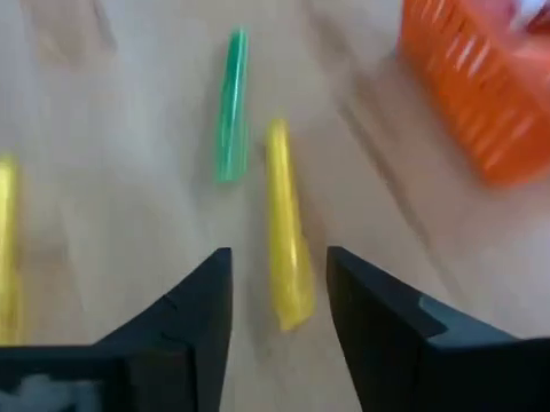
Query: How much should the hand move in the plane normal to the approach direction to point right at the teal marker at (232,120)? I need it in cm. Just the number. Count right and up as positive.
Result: (-1.9, 3.1)
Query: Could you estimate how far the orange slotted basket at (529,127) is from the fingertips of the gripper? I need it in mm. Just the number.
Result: 90
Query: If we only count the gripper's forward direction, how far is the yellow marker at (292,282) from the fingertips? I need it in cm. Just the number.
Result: 2.3
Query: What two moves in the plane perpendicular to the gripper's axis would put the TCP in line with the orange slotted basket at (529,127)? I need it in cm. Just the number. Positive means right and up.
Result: (7.9, 3.7)
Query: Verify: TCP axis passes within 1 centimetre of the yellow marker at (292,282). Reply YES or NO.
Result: NO
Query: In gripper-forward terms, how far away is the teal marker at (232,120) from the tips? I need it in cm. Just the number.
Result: 7.4
